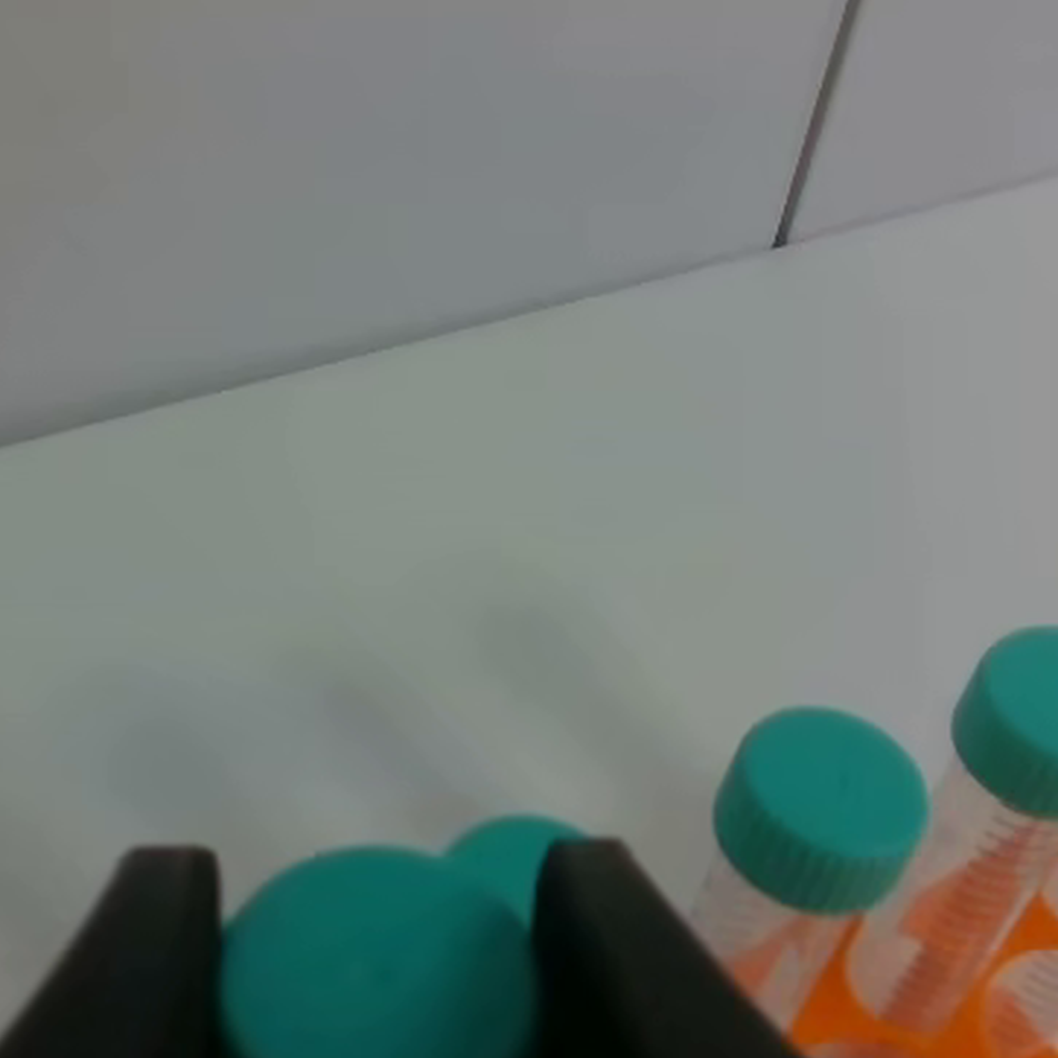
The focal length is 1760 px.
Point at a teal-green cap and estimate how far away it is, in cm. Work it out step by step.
Pixel: (377, 983)
Opposite edges: (222, 1036), (531, 1036)
Size in the image = 531 - 222 = 309 px
Real size ≈ 1.8 cm
Distance from the camera = focal length * real size / size in the image = 1760 * 1.8 / 309 = 10.3 cm
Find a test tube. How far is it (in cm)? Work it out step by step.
Pixel: (823, 808)
Opposite edges: (719, 795), (870, 908)
Size in the image = sqrt((870 - 719)^2 + (908 - 795)^2) = 189 px
Real size ≈ 2.0 cm
Distance from the camera = focal length * real size / size in the image = 1760 * 2.0 / 189 = 18.6 cm
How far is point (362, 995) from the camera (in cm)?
10.4
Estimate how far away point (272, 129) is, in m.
0.372
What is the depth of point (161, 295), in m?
0.391
